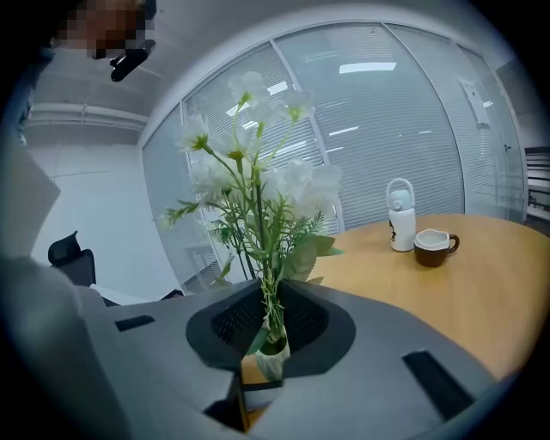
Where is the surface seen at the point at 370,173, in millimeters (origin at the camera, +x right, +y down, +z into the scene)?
(561, -262, 646)

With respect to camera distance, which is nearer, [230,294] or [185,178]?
[230,294]

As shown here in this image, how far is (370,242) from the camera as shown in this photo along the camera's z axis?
431 millimetres

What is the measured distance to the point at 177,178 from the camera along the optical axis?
114.1 cm

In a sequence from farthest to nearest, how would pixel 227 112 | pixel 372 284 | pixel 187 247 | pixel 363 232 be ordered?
pixel 187 247 > pixel 227 112 > pixel 363 232 > pixel 372 284

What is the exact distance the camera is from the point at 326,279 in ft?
1.08

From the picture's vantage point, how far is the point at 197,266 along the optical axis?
1.33 metres

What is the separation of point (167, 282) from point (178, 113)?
224.6cm

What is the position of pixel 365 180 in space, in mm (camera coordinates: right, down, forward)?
(533, -217, 667)

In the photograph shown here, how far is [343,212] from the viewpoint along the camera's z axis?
749mm

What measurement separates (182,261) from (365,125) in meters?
2.23

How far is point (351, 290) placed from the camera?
0.26 metres

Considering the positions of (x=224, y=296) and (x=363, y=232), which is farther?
(x=363, y=232)

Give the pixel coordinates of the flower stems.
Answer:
(272, 296)

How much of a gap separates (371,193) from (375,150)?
0.26m

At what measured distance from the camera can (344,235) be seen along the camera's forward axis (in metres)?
0.59

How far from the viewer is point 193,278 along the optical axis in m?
1.44

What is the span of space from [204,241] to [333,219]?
3.815 feet
